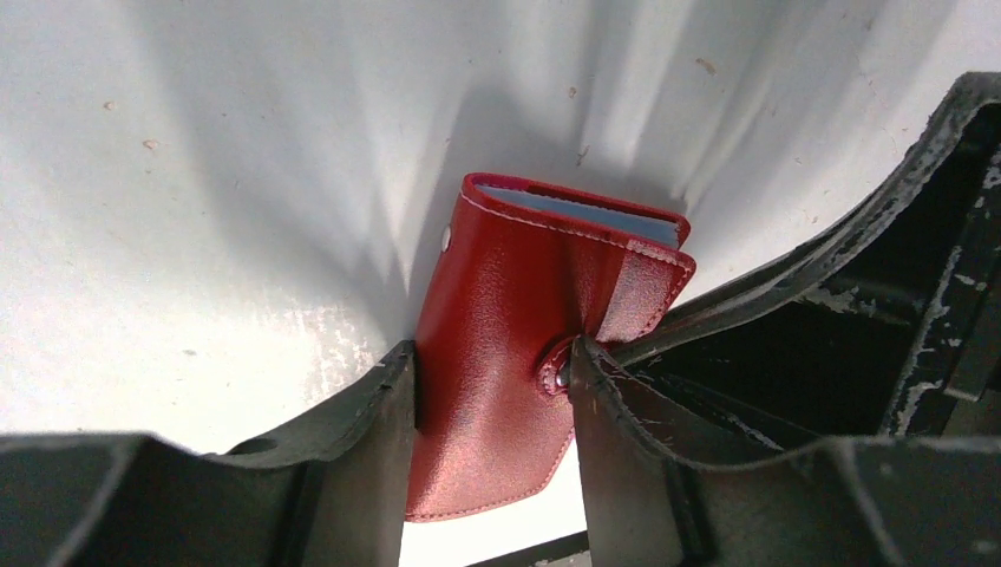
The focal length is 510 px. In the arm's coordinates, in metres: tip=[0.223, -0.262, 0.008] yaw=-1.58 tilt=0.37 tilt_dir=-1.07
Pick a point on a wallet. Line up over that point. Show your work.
Wallet: at (561, 268)
Going straight down, the gripper lands at: (498, 349)
Gap right in the picture ~ 0.017 m
Gap up in the picture ~ 0.027 m
Picture right, in the arm's axes = (cos(yaw), sin(yaw)) = (cos(-1.58), sin(-1.58)) = (-0.009, -1.000)
Picture up, in the arm's axes = (-sin(yaw), cos(yaw)) = (1.000, -0.009)
Move = gap right * picture right + gap up * picture up = 0.017 * (-0.009, -1.000) + 0.027 * (1.000, -0.009) = (0.027, -0.017) m
Target = tip + move = (0.223, -0.262) + (0.027, -0.017) = (0.250, -0.279) m
Length of the move = sqrt(0.027**2 + (-0.017)**2) = 0.032 m
Lined up already (within 0.02 m)? 0.032 >= 0.02, so no
